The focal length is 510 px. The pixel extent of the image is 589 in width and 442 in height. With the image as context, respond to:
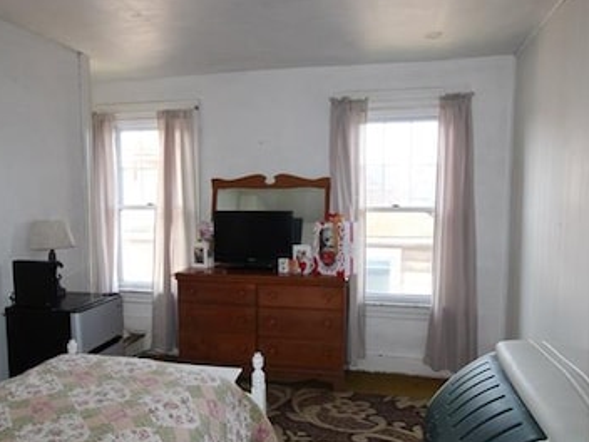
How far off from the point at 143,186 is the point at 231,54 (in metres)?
1.57

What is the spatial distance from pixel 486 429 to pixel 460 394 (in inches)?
12.9

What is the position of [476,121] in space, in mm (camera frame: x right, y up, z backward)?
(1430, 782, -4135)

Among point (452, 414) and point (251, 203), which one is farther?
point (251, 203)

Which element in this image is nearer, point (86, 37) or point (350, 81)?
point (86, 37)

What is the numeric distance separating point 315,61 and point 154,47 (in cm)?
127

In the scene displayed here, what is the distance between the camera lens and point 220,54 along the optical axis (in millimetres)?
3930

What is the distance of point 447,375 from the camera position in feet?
13.7

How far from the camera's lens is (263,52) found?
12.8ft

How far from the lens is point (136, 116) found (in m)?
4.69

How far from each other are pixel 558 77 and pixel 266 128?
231 cm

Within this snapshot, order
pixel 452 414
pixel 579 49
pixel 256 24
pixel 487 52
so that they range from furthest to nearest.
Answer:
1. pixel 487 52
2. pixel 256 24
3. pixel 579 49
4. pixel 452 414

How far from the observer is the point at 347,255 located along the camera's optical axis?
4.14 m

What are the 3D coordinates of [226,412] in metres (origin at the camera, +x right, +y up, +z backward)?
(-0.27, -0.77, -1.98)

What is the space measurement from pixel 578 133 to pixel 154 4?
233 cm

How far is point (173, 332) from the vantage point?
4.61 m

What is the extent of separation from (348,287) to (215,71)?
218 centimetres

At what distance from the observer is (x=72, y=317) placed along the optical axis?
3.13m

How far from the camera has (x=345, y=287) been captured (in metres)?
3.82

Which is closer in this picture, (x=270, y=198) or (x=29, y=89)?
(x=29, y=89)

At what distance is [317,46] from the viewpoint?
3.74m

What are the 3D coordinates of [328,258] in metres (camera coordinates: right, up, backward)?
(0.27, -0.31, -4.09)

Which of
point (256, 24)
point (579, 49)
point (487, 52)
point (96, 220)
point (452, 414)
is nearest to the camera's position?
point (452, 414)
